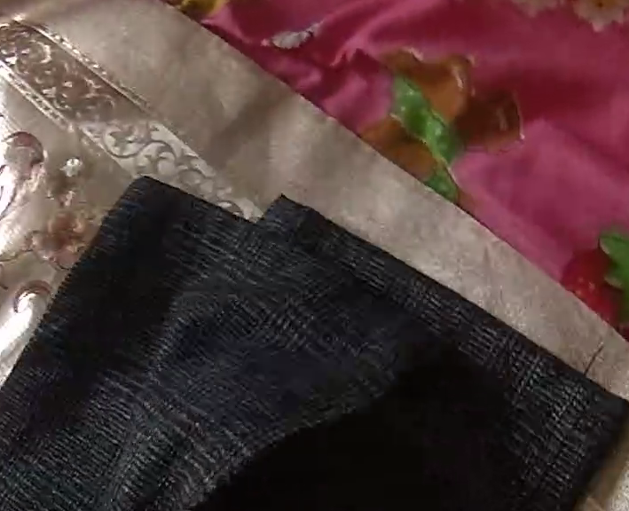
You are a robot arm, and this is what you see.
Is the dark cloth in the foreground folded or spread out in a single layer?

The dark cloth looks folded, with layers lying over one another.

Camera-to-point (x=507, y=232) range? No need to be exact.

8 inches

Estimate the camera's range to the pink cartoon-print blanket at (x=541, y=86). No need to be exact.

8 inches

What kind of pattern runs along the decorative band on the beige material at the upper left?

The band has a pattern of curling scrolls.

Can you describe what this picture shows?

A dark, finely patterned cloth lies on a shiny beige surface with ornate decoration, beside a bright pink fabric printed with colourful shapes.

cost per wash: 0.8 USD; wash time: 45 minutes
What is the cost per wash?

The cost per wash is 0.8 USD.

